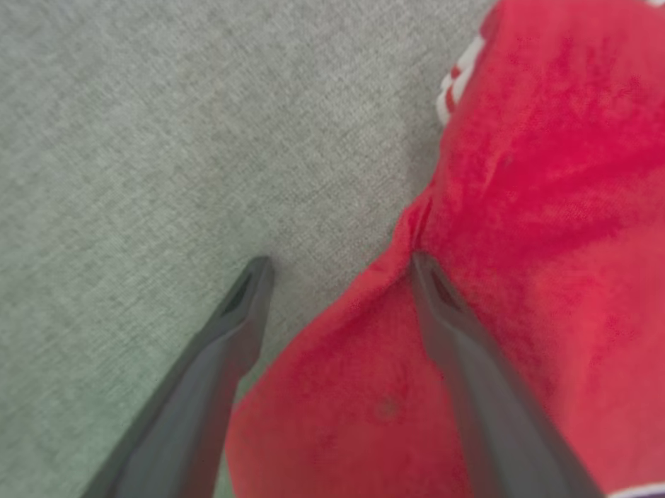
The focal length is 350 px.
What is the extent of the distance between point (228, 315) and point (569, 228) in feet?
0.324

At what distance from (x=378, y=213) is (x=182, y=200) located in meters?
0.051

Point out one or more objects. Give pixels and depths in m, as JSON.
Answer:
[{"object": "red fabric", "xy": [587, 208], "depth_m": 0.098}]

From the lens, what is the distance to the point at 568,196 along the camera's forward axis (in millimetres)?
97

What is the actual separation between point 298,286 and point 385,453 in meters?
0.056

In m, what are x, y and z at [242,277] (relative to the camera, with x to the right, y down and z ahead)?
(-0.022, 0.007, 0.088)

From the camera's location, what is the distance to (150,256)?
0.299ft

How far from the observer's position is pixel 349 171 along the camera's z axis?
3.69 inches

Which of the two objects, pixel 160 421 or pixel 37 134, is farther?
pixel 37 134

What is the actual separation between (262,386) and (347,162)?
0.066m

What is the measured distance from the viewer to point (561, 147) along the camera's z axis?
9.6 cm

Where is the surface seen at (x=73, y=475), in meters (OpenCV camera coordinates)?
(-0.068, 0.060, 0.093)

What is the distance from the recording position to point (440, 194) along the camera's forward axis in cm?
9.4

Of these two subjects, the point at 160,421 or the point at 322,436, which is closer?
the point at 160,421

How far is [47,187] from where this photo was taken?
8.8cm

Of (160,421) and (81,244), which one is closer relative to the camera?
(160,421)

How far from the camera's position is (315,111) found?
0.302 feet

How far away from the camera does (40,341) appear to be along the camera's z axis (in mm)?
90
